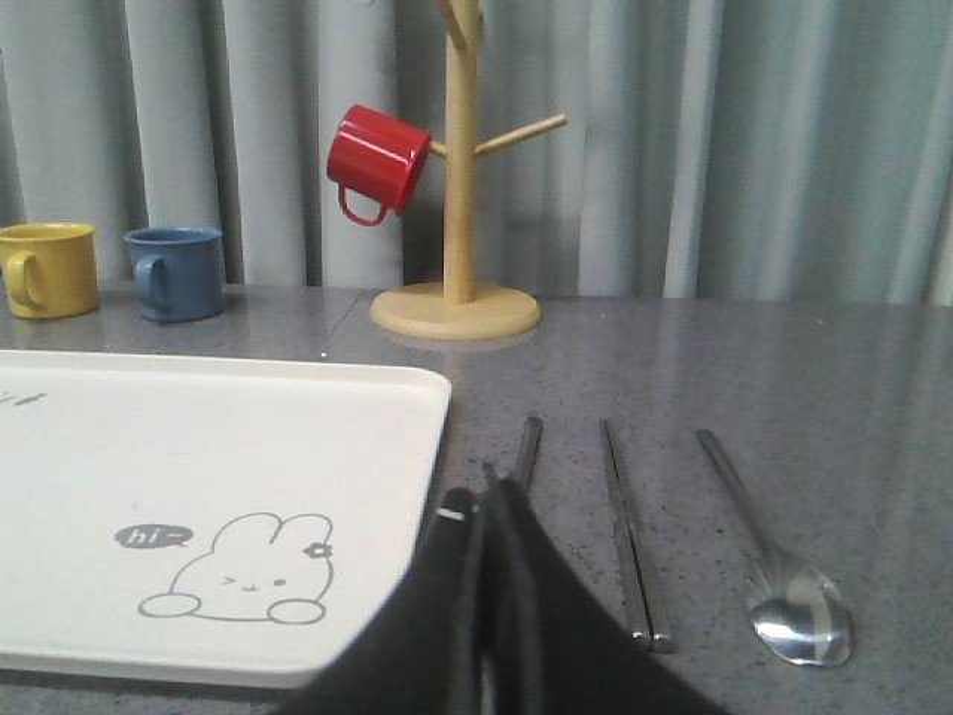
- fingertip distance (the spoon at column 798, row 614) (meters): 0.206
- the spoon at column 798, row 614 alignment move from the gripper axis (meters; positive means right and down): (0.116, 0.118)
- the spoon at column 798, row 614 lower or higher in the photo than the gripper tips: lower
